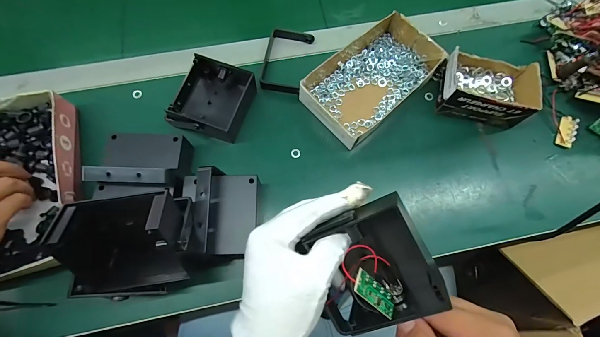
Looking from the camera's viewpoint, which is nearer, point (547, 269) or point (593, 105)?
point (593, 105)

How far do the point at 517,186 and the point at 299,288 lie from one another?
0.317 metres

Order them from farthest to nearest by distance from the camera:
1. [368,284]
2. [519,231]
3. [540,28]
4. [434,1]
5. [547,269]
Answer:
1. [434,1]
2. [547,269]
3. [540,28]
4. [519,231]
5. [368,284]

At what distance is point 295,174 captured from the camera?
364 mm

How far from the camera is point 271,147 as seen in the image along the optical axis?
377 mm

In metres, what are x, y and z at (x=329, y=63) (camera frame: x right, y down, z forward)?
(0.041, -0.146, 0.405)

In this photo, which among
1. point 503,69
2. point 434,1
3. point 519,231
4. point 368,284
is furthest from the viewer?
point 434,1

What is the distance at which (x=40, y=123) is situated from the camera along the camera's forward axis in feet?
1.115

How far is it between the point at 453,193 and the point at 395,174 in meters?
0.074

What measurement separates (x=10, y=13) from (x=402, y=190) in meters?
0.832

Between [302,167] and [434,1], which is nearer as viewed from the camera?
[302,167]

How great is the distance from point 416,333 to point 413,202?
16.1 cm

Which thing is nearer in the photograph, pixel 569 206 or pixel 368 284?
pixel 368 284

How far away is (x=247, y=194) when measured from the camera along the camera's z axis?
319mm

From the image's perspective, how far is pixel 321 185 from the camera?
36.3cm

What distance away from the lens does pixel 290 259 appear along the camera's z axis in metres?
0.222

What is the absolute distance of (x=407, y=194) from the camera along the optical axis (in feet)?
1.179

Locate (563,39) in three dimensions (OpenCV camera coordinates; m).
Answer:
(0.368, -0.180, 0.409)

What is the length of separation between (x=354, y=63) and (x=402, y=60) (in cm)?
6.7

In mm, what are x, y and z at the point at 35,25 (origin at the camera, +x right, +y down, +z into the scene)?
(-578, -313, 640)

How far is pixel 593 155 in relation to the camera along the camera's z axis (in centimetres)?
37.8

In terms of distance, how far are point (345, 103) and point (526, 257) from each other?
0.464 metres

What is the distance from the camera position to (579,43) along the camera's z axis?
1.307 feet
